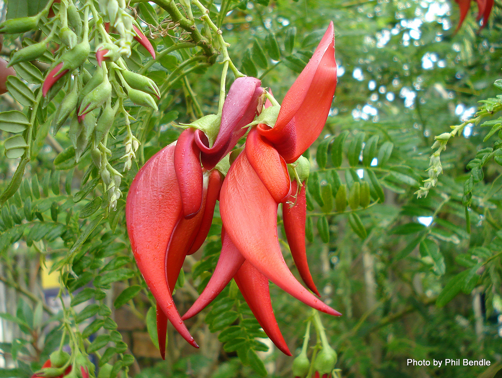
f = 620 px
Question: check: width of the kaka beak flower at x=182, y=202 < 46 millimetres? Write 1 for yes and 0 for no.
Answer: 1

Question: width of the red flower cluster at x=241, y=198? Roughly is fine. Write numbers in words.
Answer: Seventy-one millimetres

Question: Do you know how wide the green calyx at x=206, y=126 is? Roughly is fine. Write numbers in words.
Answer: Twelve millimetres

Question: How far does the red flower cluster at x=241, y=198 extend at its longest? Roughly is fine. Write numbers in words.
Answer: One hundred eight millimetres

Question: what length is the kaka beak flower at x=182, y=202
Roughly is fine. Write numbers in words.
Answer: Eighty-five millimetres

